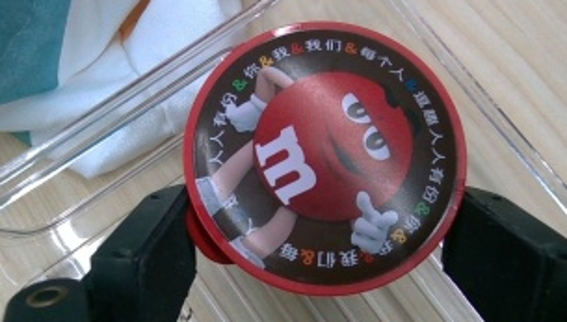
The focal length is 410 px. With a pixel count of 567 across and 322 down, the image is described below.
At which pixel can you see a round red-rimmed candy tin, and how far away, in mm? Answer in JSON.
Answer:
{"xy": [324, 153], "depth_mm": 78}

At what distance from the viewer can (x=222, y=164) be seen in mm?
79

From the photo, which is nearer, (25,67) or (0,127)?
(25,67)

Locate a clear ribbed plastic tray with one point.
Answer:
[484, 93]

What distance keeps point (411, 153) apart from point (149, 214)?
0.052 metres

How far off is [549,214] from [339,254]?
14.1 centimetres

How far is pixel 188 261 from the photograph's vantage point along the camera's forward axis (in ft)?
0.285

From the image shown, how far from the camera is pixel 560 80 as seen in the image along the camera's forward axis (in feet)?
0.614

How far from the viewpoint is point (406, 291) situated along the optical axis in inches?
6.31

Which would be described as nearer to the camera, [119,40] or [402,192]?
[402,192]

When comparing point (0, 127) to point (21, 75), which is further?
point (0, 127)

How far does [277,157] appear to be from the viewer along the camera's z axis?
7.8cm

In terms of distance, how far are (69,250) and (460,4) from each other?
0.679ft

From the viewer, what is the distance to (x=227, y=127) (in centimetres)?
8.0

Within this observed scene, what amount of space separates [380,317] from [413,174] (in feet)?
0.330

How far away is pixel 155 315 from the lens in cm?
6.9

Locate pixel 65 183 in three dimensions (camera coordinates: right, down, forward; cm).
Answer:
(-9.2, 1.0, 16.9)

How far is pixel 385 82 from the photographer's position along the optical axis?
0.266 ft

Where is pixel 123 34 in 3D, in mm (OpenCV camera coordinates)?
(-65, -51, 168)
